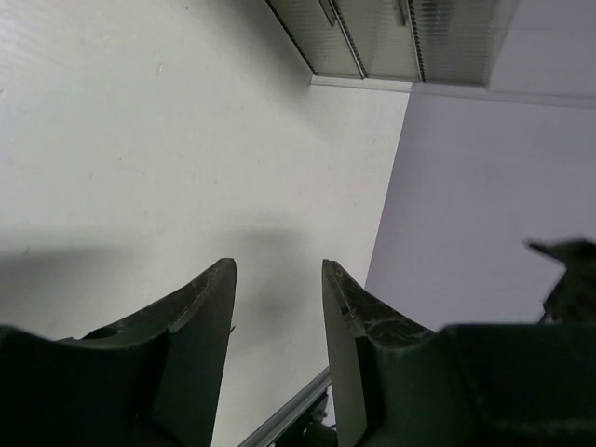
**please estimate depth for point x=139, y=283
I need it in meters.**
0.232 m

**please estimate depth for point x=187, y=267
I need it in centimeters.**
26.9 cm

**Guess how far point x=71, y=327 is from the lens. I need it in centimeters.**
19.7 cm

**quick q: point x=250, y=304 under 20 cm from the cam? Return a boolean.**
False

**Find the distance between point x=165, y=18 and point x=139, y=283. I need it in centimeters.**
15.7 cm

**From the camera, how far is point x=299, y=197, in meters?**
0.404 m

